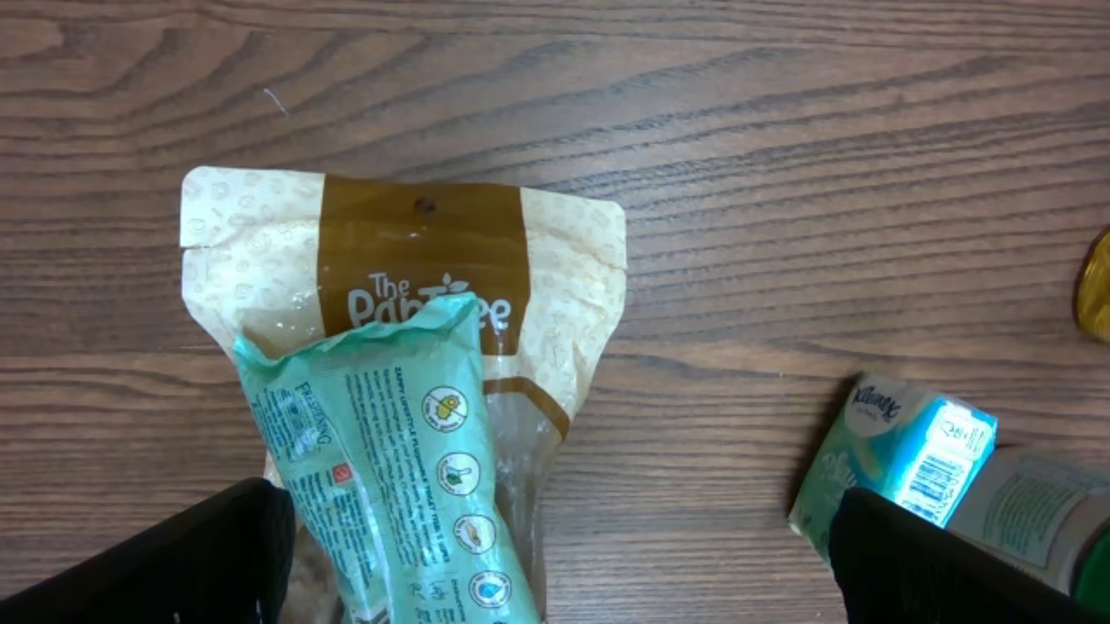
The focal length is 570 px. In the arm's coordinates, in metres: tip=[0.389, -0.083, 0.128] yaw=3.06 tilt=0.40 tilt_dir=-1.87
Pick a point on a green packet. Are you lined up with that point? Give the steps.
Green packet: at (368, 404)
Going straight down, the gripper lands at: (527, 390)
Offset right in the image ~ -0.046 m
Offset up in the image ~ 0.003 m
Image right, in the arm's axes = (cos(yaw), sin(yaw)) = (cos(3.06), sin(3.06)) = (-0.997, 0.082)
Image up, in the arm's axes = (-sin(yaw), cos(yaw)) = (-0.082, -0.997)
Move = offset right * image right + offset up * image up = -0.046 * (-0.997, 0.082) + 0.003 * (-0.082, -0.997) = (0.046, -0.007) m
New position = tip + move = (0.389, -0.083) + (0.046, -0.007) = (0.435, -0.090) m
Length of the move = sqrt(0.046**2 + (-0.007)**2) = 0.047 m
Lined up (within 0.02 m)? 0.047 >= 0.02, so no
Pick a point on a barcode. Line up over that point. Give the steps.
Barcode: at (927, 500)
Going straight down, the gripper lands at: (527, 390)
Offset right in the image ~ 0.136 m
Offset up in the image ~ -0.035 m
Image right, in the arm's axes = (cos(yaw), sin(yaw)) = (cos(3.06), sin(3.06)) = (-0.997, 0.082)
Image up, in the arm's axes = (-sin(yaw), cos(yaw)) = (-0.082, -0.997)
Move = offset right * image right + offset up * image up = 0.136 * (-0.997, 0.082) + (-0.035) * (-0.082, -0.997) = (-0.133, 0.046) m
New position = tip + move = (0.389, -0.083) + (-0.133, 0.046) = (0.256, -0.037) m
Length of the move = sqrt((-0.133)**2 + 0.046**2) = 0.141 m
Lined up before moving (within 0.02 m)? 0.141 >= 0.02, so no
